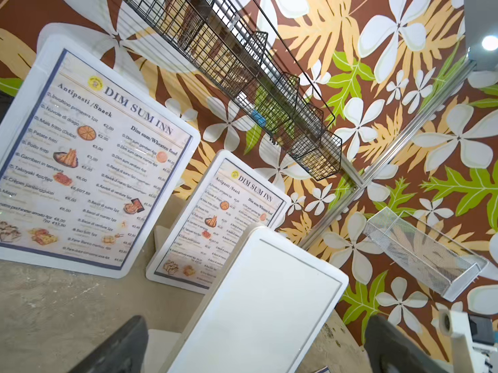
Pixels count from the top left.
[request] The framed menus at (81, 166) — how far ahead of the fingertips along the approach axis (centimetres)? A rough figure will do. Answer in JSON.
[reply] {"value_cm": 17}
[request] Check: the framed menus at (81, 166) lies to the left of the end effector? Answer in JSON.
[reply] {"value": true}
